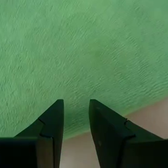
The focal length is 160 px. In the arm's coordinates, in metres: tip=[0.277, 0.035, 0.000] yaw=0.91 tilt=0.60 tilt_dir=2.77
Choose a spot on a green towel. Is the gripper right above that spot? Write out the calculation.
Green towel: at (74, 51)
Going straight down, the gripper lands at: (77, 110)
Gap right in the picture ≈ -0.001 m
Gap up in the picture ≈ 0.047 m
Picture right, in the arm's axes = (cos(yaw), sin(yaw)) = (cos(0.91), sin(0.91)) = (0.614, 0.790)
Picture up, in the arm's axes = (-sin(yaw), cos(yaw)) = (-0.790, 0.614)
Move = gap right × picture right + gap up × picture up = -0.001 × (0.614, 0.790) + 0.047 × (-0.790, 0.614) = (-0.038, 0.028) m
Goal = tip + move = (0.277, 0.035) + (-0.038, 0.028) = (0.239, 0.063) m
Distance to move = √((-0.038)² + 0.028²) = 0.047 m
Lined up (within 0.02 m)? 0.047 ≥ 0.02, so no
